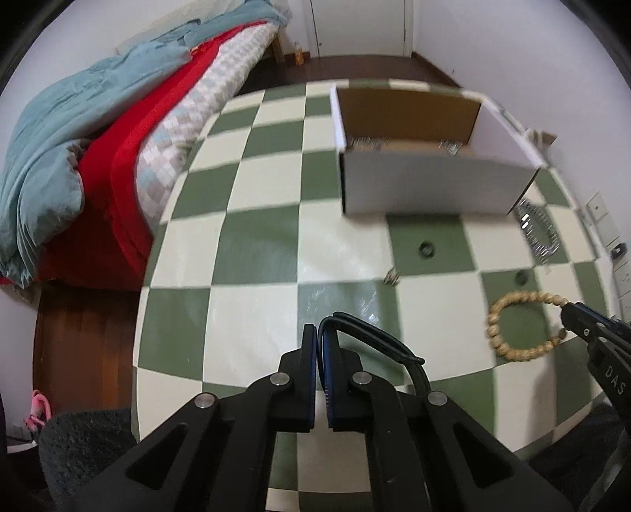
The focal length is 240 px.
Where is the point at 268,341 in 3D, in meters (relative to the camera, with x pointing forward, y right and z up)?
(0.169, -0.036, -0.055)

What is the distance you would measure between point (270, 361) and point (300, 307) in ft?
0.151

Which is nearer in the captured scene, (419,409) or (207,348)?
(419,409)

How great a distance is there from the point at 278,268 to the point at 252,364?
7.9cm

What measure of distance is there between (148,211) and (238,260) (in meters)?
0.234

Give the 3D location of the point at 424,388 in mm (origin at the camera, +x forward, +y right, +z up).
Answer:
(109, 57, -65)

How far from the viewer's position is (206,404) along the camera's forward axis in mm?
62

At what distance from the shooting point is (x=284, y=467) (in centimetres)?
12.6

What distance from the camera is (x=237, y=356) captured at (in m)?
0.166

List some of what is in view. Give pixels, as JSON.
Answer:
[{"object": "black band", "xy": [379, 343]}]

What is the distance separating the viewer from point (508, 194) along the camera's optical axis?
16.6 centimetres

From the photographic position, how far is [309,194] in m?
0.224

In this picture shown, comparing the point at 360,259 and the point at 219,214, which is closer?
the point at 360,259

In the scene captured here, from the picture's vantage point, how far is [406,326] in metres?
0.163

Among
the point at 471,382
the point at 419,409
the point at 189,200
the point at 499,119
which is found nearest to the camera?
the point at 419,409

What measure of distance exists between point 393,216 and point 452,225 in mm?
58

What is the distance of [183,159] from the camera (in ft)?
1.045

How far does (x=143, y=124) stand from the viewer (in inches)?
11.55
